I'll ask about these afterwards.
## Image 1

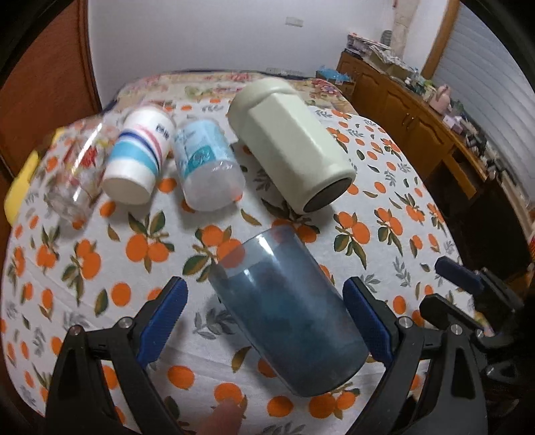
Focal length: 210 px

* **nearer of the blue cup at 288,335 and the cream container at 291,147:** the blue cup
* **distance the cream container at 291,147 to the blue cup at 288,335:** 138 mm
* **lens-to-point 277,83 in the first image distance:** 180 mm
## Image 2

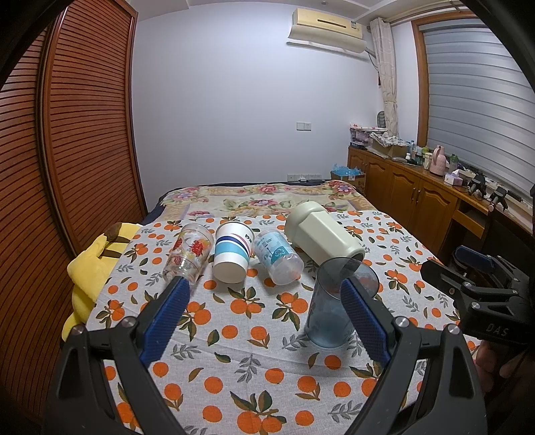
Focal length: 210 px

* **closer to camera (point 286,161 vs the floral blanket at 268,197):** the floral blanket at 268,197
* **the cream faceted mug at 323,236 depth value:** 314 mm
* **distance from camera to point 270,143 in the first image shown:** 172 mm
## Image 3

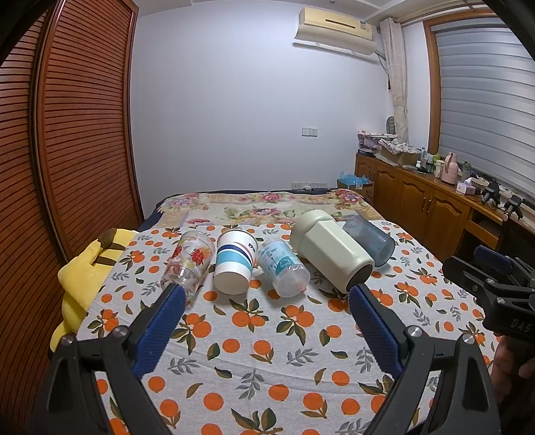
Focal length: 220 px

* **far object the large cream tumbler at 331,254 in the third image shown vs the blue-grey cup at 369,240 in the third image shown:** the blue-grey cup
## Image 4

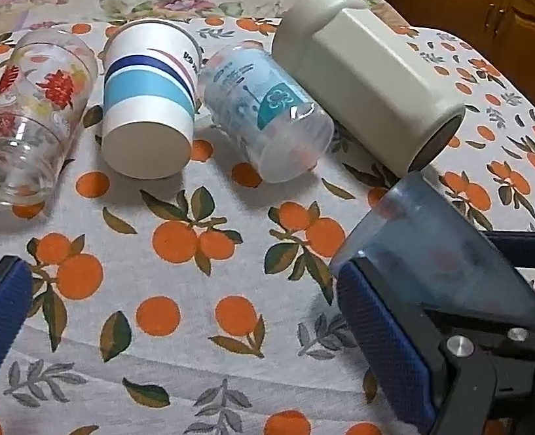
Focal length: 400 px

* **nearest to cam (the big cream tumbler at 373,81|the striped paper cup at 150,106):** the striped paper cup
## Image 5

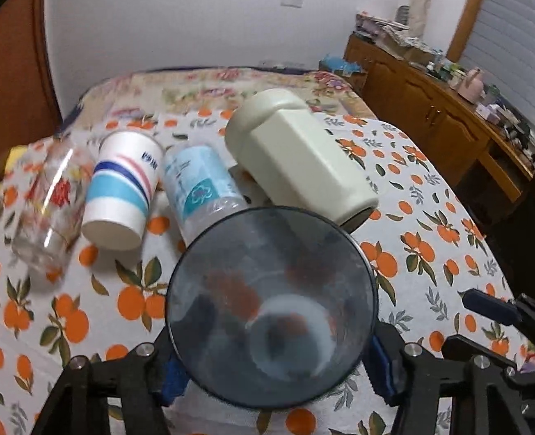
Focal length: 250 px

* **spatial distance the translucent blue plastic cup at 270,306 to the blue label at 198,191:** 108 mm
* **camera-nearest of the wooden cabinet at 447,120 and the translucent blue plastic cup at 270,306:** the translucent blue plastic cup
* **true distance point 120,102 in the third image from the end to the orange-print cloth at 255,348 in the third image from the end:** 1324 mm
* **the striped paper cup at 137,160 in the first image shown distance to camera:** 146 mm
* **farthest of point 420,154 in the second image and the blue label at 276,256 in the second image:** point 420,154 in the second image
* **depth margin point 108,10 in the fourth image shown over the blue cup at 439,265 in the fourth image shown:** 761 mm
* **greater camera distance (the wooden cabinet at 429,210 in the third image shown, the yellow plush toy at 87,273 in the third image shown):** the wooden cabinet
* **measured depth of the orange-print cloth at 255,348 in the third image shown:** 222 mm
